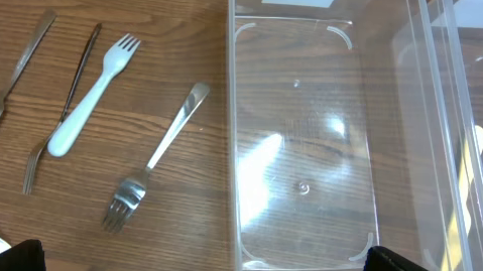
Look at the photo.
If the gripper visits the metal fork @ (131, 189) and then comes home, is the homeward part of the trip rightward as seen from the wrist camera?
yes

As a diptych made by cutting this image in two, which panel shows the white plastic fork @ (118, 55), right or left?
left

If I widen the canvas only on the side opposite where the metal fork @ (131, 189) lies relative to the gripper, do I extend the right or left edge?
right

